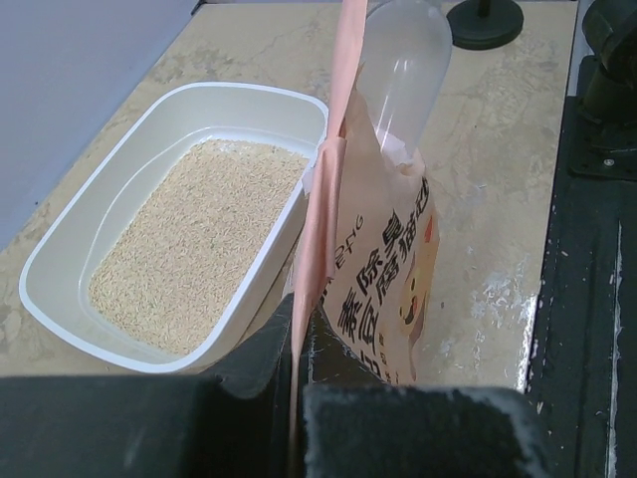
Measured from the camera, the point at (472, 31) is 57.2 cm away.
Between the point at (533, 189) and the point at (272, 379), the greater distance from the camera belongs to the point at (533, 189).
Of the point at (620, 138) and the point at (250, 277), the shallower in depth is the point at (250, 277).
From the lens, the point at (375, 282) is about 19.9 cm away.
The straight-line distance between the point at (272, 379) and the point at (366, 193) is 11.9 cm.
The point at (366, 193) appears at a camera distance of 17.9 cm.
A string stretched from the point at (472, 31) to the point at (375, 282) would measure 53.7 cm.
